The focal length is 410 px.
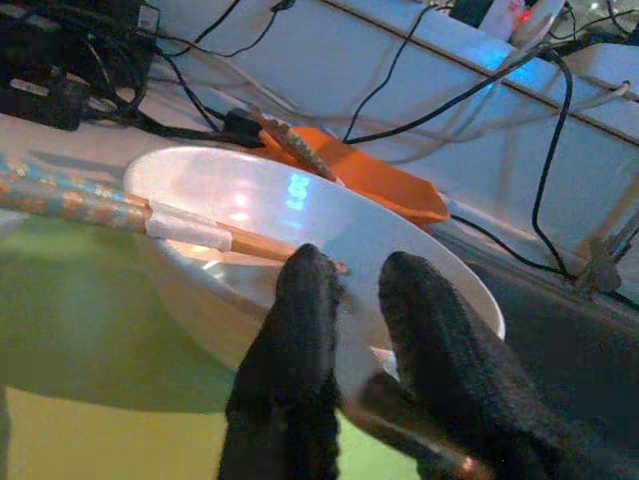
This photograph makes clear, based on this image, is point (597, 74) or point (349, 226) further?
point (597, 74)

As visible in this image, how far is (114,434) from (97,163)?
25.2 centimetres

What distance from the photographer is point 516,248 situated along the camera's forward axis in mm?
567

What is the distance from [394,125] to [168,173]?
0.41m

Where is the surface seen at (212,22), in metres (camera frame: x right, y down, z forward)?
(-0.150, -0.295, 0.541)

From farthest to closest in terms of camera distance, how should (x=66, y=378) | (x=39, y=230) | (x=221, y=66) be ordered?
(x=221, y=66)
(x=39, y=230)
(x=66, y=378)

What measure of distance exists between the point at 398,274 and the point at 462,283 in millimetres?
119

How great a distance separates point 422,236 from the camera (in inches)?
9.05

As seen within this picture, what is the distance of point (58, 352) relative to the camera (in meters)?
0.14

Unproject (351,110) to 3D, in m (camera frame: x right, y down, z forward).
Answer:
(0.039, -0.174, 0.539)

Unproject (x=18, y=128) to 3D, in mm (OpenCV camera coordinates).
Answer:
(-238, -87, 311)

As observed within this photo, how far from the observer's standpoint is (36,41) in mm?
313

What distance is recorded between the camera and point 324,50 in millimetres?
522

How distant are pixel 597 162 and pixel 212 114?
0.50 meters

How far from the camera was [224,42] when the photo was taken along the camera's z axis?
1.790 ft

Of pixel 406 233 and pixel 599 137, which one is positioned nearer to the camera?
pixel 406 233

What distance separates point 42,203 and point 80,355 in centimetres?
7.3

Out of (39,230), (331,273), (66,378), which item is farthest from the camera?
(39,230)

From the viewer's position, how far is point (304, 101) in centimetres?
55.0

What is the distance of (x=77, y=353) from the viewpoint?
0.468 feet

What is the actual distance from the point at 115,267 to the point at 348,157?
31.2 centimetres

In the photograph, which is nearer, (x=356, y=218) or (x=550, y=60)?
(x=356, y=218)

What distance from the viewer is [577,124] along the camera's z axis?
0.50 metres
